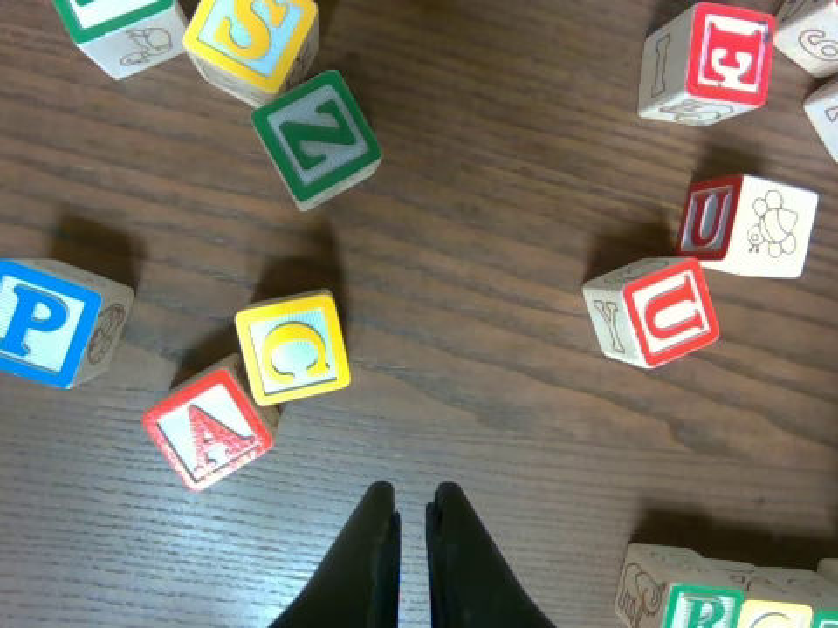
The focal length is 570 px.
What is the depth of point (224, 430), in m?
0.170
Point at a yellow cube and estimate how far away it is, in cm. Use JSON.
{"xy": [290, 332], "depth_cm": 17.0}
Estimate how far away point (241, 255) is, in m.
0.195
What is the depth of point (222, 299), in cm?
19.6
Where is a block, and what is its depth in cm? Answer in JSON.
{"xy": [53, 307], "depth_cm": 15.9}
